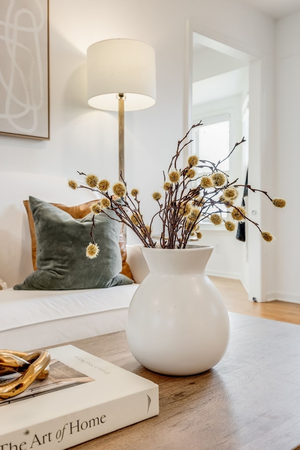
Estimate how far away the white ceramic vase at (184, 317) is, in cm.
80.5
